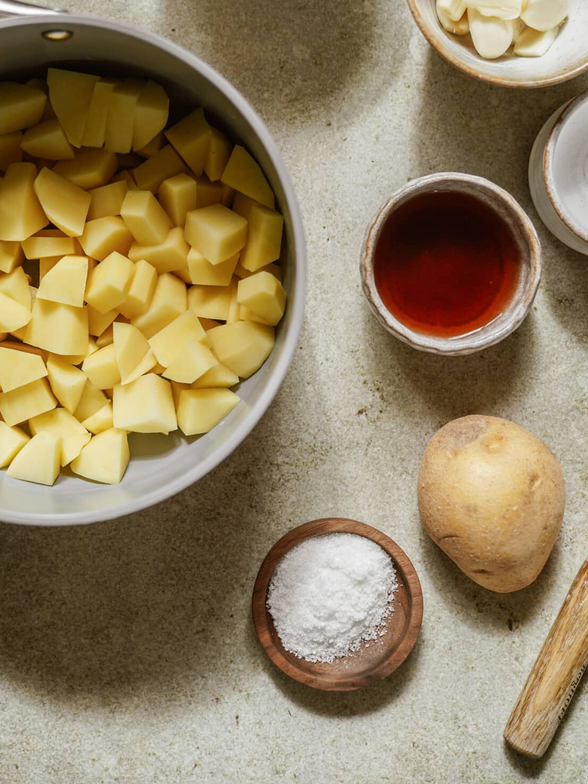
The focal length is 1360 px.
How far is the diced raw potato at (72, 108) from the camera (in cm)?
60.5
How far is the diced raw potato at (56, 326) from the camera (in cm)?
60.6
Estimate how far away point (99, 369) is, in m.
0.612
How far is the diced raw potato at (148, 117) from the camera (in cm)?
60.6
